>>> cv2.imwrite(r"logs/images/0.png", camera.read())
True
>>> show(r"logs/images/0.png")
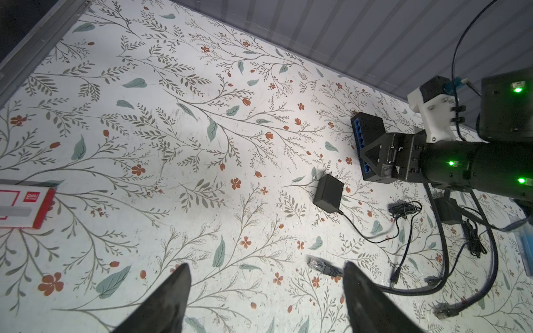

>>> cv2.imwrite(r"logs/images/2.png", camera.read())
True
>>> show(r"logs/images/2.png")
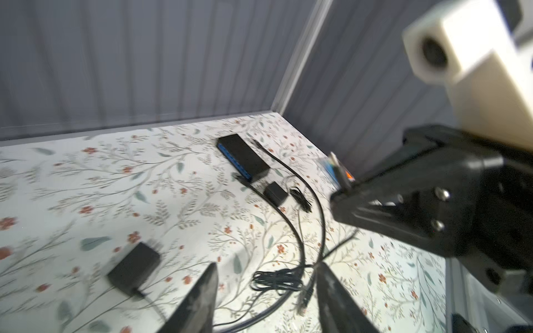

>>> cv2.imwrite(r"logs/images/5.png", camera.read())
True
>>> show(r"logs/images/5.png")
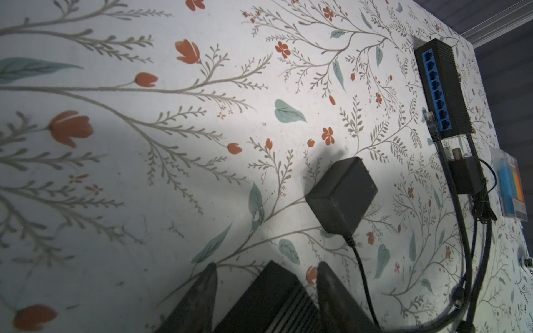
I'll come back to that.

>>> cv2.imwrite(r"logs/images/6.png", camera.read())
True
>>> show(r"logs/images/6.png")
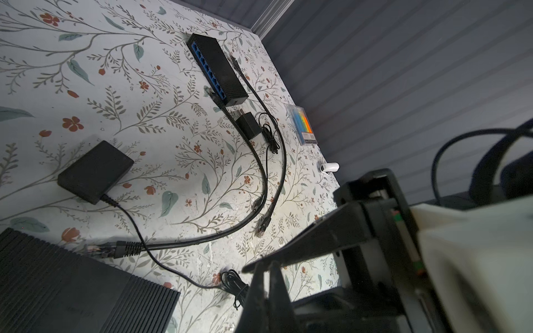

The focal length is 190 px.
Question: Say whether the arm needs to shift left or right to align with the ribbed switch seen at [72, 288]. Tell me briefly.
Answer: For the ribbed switch seen at [72, 288], it's left.

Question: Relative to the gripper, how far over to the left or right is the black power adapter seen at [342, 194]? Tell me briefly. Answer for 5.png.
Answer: Should be 5.4 centimeters to the right.

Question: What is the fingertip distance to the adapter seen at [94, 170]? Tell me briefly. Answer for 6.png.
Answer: Around 19.3 centimeters, I'd say.

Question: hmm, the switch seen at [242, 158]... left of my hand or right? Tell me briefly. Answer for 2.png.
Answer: Left.

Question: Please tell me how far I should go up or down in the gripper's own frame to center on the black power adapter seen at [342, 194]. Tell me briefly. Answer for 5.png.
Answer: It's 1.1 centimeters up.

